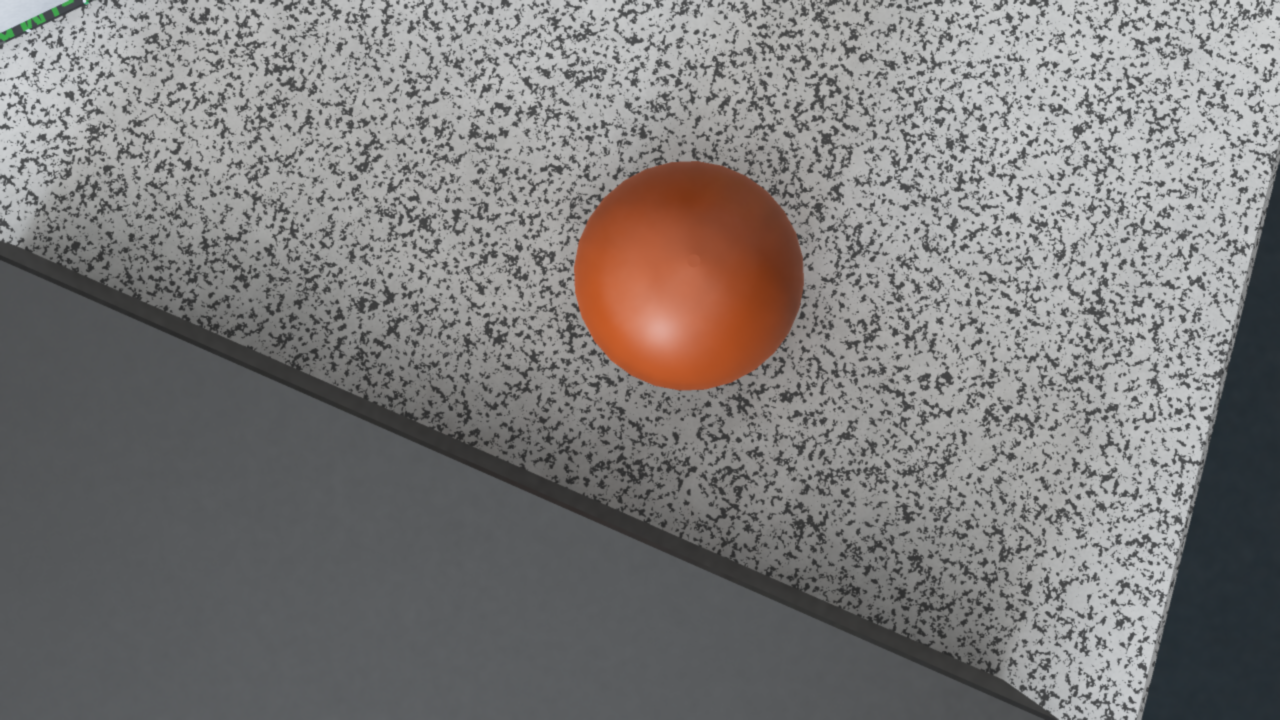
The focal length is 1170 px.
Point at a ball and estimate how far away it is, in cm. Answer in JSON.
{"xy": [688, 275], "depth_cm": 21.1}
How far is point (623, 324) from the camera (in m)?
0.217
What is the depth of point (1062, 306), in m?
0.256
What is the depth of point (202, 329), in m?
0.250
